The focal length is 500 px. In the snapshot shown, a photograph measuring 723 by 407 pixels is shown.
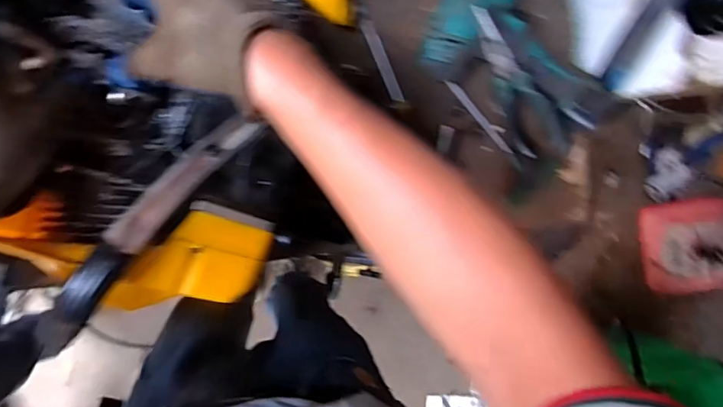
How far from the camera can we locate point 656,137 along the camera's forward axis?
142.1 centimetres

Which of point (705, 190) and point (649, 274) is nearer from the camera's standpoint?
point (705, 190)

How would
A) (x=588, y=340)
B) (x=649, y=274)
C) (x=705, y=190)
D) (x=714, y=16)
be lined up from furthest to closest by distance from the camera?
1. (x=649, y=274)
2. (x=705, y=190)
3. (x=714, y=16)
4. (x=588, y=340)

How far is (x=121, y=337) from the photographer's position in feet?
4.530

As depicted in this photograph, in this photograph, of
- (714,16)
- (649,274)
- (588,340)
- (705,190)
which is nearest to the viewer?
(588,340)

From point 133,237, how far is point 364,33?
0.325 m

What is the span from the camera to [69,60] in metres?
0.324

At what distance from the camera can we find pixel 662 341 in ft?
4.482

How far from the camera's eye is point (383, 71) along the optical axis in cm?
51.9

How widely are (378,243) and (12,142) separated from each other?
0.707 feet

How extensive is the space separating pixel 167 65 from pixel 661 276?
5.085ft

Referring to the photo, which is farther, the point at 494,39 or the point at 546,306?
the point at 494,39

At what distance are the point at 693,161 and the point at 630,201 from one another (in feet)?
0.707

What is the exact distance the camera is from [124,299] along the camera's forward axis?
1.154 ft

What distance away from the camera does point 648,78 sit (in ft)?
1.619

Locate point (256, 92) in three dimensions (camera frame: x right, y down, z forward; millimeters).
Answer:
(-62, -64, 281)

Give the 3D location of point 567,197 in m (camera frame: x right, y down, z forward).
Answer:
(0.220, -0.008, 0.567)

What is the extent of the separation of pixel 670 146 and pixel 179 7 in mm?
1462

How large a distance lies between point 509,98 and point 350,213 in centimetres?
28.7

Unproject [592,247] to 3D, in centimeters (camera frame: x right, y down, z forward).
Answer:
(60.1, 11.2, 139.7)

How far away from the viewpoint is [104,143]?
33.8cm

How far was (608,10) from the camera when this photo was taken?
1.716 feet

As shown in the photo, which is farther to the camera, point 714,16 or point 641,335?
point 641,335
